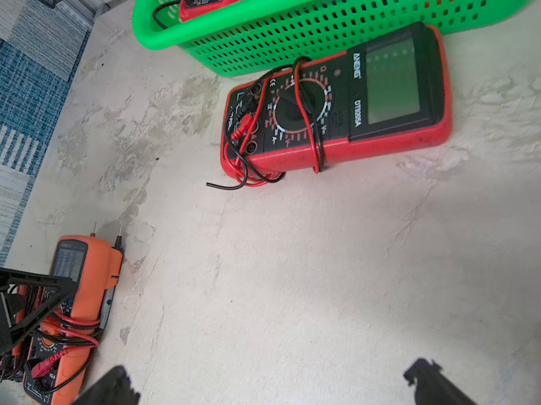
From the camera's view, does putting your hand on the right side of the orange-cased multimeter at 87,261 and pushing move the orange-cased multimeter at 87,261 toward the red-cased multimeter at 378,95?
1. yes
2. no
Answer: 2.
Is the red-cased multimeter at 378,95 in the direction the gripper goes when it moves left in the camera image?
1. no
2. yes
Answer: 1.
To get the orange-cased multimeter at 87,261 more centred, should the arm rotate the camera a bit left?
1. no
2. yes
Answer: 2.
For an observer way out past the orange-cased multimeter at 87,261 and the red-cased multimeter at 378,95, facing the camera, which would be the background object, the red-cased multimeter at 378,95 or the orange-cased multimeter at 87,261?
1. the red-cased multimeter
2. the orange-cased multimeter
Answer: 1.
